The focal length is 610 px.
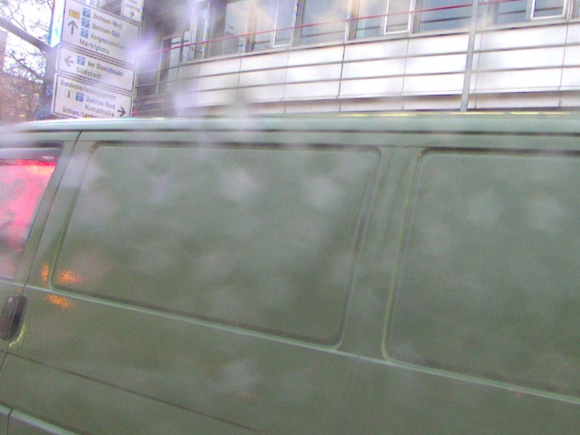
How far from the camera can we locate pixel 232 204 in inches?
65.3

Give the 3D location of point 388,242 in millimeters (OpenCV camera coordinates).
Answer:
(226, 57, 1387)

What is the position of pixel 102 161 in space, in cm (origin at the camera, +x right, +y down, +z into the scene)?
(-66, -19, 215)

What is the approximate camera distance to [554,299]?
1171mm

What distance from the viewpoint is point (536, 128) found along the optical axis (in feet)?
4.50

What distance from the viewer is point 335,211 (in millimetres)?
1471

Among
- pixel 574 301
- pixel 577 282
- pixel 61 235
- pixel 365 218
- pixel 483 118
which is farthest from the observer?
pixel 61 235

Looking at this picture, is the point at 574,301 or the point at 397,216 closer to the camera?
the point at 574,301

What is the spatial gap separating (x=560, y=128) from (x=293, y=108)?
74 centimetres

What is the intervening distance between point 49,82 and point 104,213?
587 inches

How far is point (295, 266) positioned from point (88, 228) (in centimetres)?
91

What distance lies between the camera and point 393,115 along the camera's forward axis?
169cm

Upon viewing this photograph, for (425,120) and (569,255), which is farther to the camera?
(425,120)

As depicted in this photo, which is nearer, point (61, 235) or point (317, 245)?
point (317, 245)

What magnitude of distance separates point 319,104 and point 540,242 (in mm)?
687

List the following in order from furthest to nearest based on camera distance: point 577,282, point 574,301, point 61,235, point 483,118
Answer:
point 61,235
point 483,118
point 577,282
point 574,301

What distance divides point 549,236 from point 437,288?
0.28m

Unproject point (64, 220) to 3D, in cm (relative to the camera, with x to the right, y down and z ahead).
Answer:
(-79, 1, 213)

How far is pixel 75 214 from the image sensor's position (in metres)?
2.11

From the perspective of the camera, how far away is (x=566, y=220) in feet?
4.03

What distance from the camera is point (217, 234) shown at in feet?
5.41

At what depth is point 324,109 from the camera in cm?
172

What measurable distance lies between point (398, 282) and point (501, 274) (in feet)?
1.00
